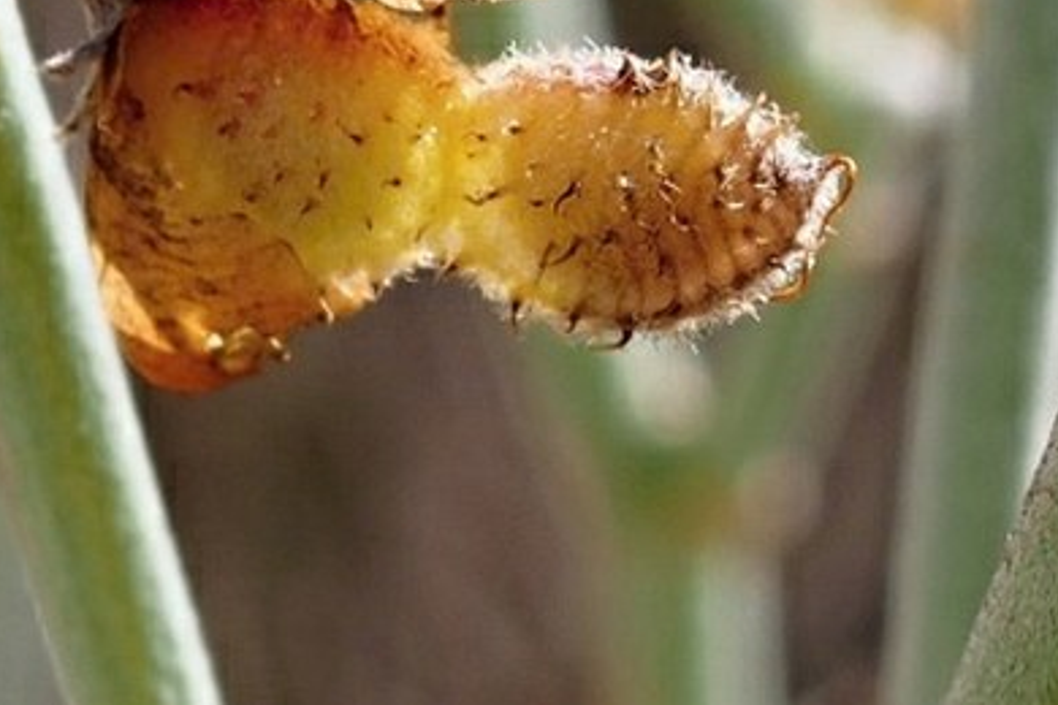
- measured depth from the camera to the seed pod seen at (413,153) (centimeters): 6.6
